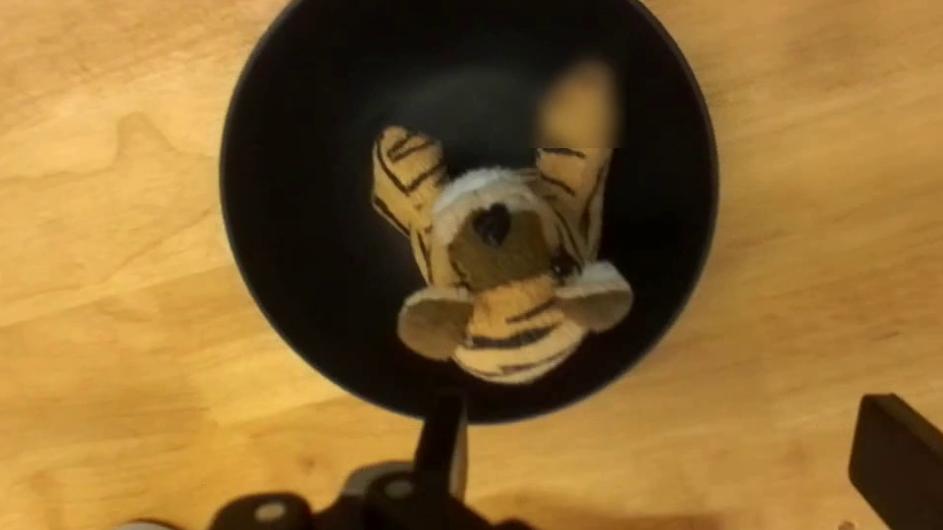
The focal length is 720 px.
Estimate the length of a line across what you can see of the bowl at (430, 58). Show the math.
Physical size: about 17.1 cm
Edges: (223, 203), (717, 203)
Apparent size = 717 - 223 = 494 px
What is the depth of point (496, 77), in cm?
28.9
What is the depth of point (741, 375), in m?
0.346
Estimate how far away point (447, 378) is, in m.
0.297
